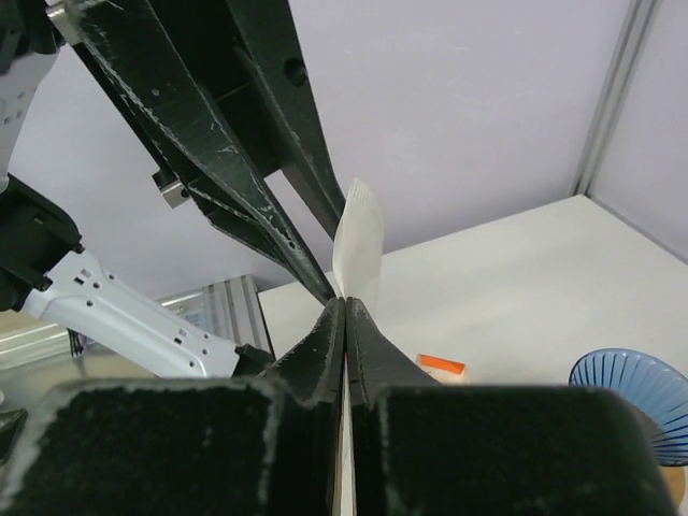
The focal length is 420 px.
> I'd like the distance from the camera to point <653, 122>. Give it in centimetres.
73.2 centimetres
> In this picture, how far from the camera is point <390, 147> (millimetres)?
712 millimetres
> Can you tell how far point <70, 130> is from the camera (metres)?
0.539 metres
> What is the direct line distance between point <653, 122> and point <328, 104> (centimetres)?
57.5 centimetres
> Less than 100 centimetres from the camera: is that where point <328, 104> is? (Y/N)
Y
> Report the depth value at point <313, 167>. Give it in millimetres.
153 millimetres
